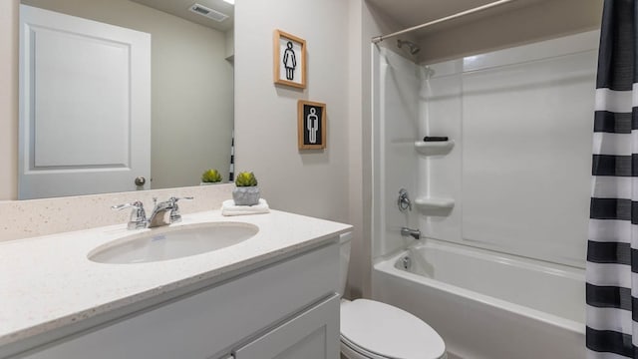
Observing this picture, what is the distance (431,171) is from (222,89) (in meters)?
1.82

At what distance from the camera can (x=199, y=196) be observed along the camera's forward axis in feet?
3.98

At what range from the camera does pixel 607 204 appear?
1167mm

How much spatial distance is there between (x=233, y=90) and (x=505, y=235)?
2.07 meters

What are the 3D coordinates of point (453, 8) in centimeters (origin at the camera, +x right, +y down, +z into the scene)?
(90, -115, 197)

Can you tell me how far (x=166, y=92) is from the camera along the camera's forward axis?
1.15 metres

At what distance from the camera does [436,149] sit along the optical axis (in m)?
2.38

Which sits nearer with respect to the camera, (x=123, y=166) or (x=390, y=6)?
(x=123, y=166)

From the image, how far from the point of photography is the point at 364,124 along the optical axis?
1.86m

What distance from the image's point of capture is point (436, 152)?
2402 millimetres

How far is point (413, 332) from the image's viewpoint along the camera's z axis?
1271 millimetres

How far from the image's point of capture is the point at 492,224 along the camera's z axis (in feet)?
7.10

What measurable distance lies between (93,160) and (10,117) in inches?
8.7

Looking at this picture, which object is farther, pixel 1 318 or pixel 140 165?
pixel 140 165

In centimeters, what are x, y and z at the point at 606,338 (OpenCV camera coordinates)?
(115, 64, 117)

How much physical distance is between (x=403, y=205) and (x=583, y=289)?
115 centimetres

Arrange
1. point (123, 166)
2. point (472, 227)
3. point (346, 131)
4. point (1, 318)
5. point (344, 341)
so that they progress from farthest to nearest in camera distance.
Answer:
point (472, 227)
point (346, 131)
point (344, 341)
point (123, 166)
point (1, 318)

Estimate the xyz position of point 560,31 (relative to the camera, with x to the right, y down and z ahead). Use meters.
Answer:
(1.56, -0.95, 1.88)

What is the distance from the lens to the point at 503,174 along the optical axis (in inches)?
83.3

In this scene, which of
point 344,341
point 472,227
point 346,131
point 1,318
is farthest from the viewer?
point 472,227

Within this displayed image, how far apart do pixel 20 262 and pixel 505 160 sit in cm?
250

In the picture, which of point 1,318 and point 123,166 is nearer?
point 1,318

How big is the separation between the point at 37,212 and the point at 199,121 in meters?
0.61
